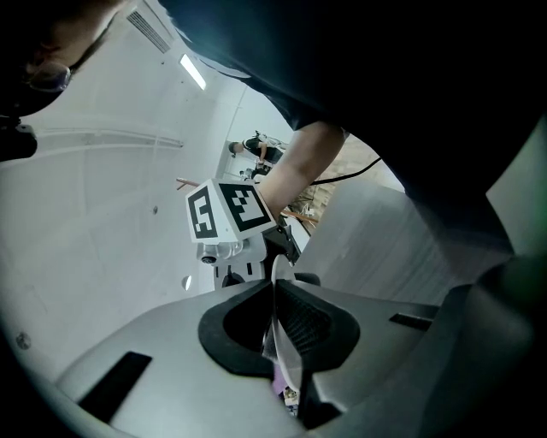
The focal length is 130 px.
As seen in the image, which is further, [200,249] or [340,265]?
[340,265]

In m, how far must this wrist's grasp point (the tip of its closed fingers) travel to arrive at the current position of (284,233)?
0.064

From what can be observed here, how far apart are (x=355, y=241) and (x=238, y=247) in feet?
1.325

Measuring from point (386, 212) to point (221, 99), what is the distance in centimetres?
466.2

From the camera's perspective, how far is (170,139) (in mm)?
2312

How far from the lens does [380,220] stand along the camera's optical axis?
315 millimetres

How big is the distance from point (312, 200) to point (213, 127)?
3.418 metres

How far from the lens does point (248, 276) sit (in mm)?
133

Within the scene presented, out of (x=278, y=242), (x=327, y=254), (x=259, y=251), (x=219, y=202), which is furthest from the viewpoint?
(x=327, y=254)

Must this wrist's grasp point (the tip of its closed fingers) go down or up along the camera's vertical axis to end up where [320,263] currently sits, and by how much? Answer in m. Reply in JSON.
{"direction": "down", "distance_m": 0.155}

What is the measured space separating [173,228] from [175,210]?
26.10 inches

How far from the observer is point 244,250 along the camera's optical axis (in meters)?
0.129

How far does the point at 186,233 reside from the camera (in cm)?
386.4

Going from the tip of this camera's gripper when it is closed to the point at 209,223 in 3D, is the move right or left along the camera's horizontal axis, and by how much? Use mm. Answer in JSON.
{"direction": "left", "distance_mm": 70}

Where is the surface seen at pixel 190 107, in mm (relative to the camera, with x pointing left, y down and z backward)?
(2318, -3029, -2574)

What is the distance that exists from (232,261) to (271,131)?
422.7 centimetres

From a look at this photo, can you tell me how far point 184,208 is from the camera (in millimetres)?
3582

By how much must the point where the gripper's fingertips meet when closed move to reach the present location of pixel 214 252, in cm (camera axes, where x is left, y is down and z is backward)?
(7.6, -1.1, -2.8)

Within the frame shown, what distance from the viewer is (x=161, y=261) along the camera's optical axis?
132.94 inches

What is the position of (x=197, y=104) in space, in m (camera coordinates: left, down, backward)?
(2.189, -3.189, -2.679)

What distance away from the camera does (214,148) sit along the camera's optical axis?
3306 mm

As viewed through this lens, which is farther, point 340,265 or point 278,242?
point 340,265

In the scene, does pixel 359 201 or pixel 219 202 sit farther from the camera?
pixel 359 201

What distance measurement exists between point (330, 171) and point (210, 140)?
130.68 inches

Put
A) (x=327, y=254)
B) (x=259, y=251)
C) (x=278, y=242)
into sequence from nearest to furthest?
(x=259, y=251)
(x=278, y=242)
(x=327, y=254)

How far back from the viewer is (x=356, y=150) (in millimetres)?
1548

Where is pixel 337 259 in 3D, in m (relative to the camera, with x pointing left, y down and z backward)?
(-0.237, 0.162, -0.439)
